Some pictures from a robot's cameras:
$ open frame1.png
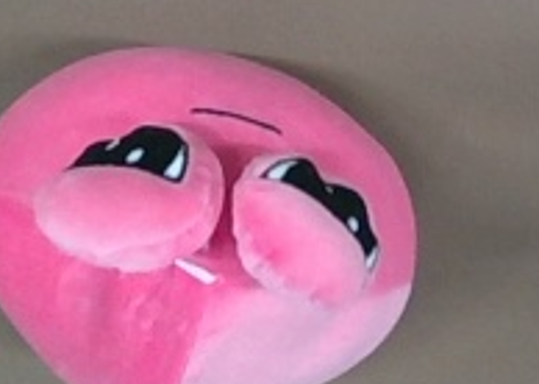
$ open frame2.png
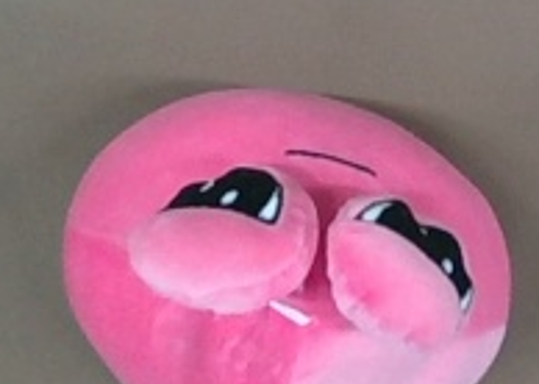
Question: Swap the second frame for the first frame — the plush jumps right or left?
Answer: left

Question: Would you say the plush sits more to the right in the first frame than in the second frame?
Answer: no

